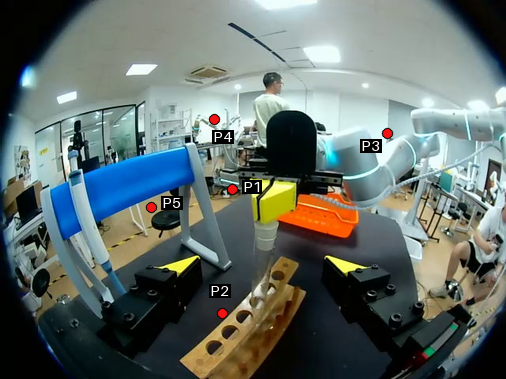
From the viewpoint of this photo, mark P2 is 0.25 meters away.
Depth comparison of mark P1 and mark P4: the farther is mark P4.
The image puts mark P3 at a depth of 3.72 meters.
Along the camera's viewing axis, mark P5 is 2.19 meters out.
